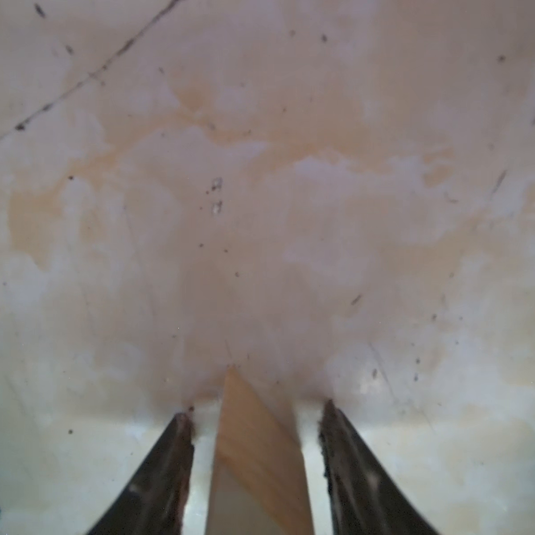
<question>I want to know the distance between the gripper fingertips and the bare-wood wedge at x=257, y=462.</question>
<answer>1.2 centimeters</answer>
